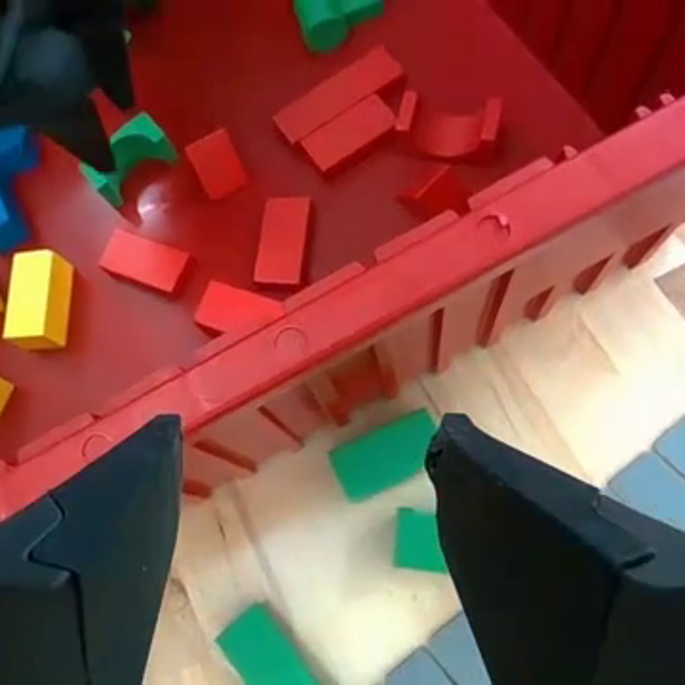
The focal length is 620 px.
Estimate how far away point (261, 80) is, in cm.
45.7
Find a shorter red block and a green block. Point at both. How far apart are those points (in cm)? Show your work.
Shorter red block: at (141, 259), depth ~ 41.7 cm
Green block: at (379, 459), depth ~ 35.0 cm
Offset in the image plane ~ 19.1 cm
Depth offset = 41.7 - 35.0 = 6.7 cm
Total distance = sqrt(offset in the image plane**2 + depth offset**2) = sqrt(19.1**2 + 6.7**2) = 20.2 cm
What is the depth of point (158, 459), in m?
0.087
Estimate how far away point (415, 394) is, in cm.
36.3
